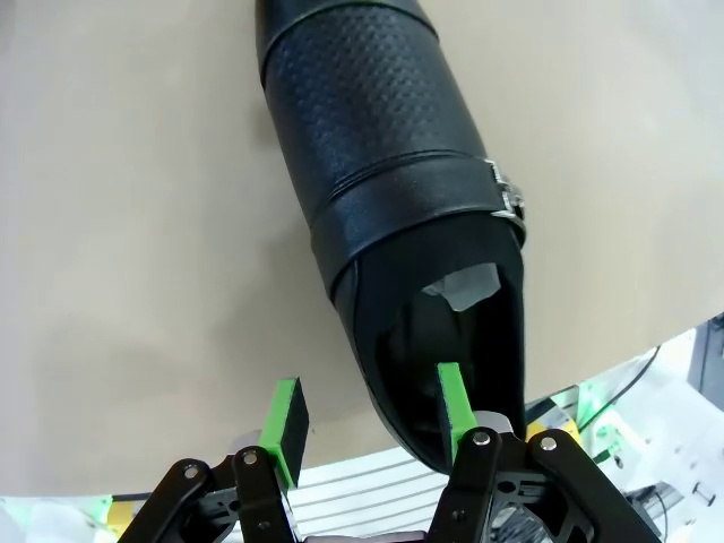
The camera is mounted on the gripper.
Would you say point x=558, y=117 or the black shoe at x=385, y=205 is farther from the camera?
Point x=558, y=117.

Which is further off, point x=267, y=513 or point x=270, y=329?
Point x=270, y=329.

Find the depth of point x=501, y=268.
Roughly 0.131 meters.

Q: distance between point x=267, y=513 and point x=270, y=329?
Roughly 0.148 meters.

